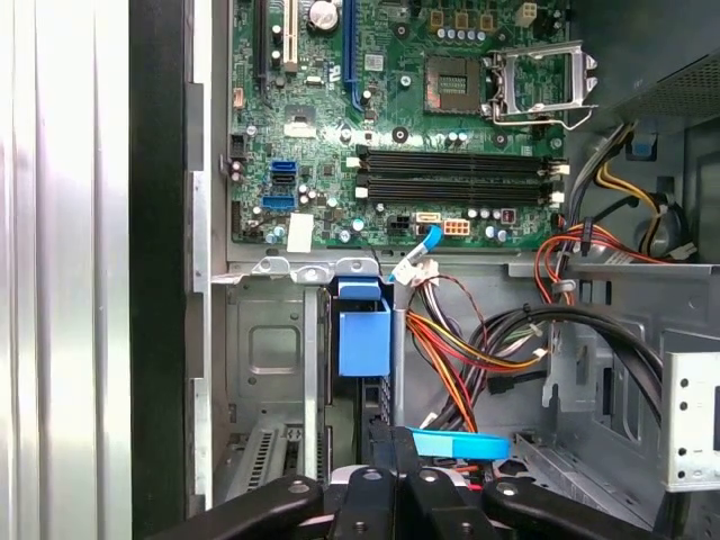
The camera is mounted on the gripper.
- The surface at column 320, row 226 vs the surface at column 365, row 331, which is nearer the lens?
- The surface at column 365, row 331
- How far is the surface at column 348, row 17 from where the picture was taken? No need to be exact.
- Approximately 12 inches
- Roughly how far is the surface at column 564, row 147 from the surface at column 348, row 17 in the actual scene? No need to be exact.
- Approximately 7 inches
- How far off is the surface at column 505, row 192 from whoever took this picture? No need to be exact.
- Approximately 13 inches
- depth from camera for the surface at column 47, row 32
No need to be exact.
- Approximately 12 inches
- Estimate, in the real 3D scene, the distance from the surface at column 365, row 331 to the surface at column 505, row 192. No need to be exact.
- Approximately 8 inches
